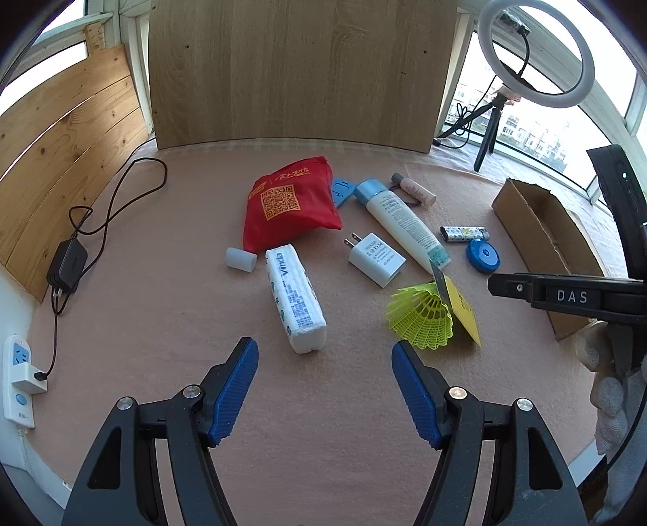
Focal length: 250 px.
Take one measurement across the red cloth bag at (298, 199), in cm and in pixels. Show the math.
True size ≈ 9.1 cm
Edges: (245, 215), (330, 191)
Size in pixels = √((330 - 245)² + (215 - 191)²) = 88 px
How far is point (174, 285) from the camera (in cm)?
22.2
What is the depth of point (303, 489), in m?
0.138
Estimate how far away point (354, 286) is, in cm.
24.0
